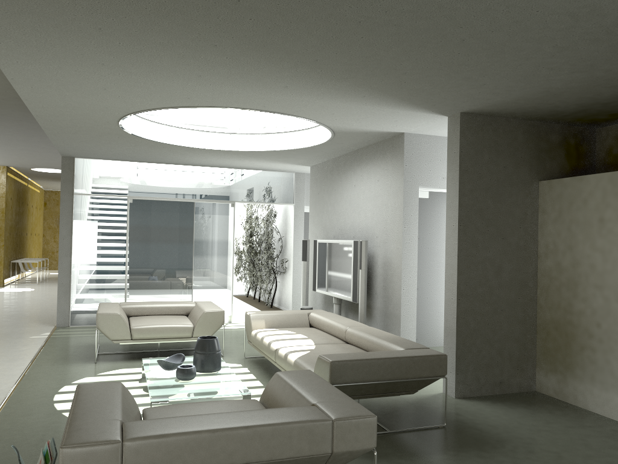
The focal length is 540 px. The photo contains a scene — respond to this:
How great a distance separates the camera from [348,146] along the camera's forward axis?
704 cm

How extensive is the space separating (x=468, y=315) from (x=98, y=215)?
6188 millimetres

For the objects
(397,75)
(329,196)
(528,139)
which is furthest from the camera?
(329,196)

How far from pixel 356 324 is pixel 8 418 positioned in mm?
3240

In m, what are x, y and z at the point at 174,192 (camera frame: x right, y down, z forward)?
(-2.29, -0.67, 9.08)

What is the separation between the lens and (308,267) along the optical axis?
839 cm

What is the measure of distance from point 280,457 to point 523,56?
2.90m

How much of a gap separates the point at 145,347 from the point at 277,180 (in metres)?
3.93

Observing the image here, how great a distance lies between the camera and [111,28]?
3219 millimetres

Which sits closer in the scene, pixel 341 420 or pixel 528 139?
pixel 341 420

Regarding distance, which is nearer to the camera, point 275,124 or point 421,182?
point 421,182

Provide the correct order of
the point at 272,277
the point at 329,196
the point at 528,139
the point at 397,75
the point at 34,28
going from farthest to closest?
the point at 272,277 → the point at 329,196 → the point at 528,139 → the point at 397,75 → the point at 34,28

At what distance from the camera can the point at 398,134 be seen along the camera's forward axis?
6181mm

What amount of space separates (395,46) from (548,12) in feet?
2.99

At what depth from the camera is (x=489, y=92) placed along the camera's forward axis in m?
4.41

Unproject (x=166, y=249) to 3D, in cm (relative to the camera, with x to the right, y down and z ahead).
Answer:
(-239, 29, 900)

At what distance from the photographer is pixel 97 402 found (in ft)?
9.18

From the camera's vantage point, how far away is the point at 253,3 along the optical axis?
285cm

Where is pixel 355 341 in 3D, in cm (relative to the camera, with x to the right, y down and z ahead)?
(45, 107, 523)

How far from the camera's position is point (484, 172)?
5.17m

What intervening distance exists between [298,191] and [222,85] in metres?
5.50

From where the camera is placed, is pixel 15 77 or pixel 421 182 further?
pixel 421 182

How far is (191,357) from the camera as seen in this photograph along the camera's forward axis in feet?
18.4
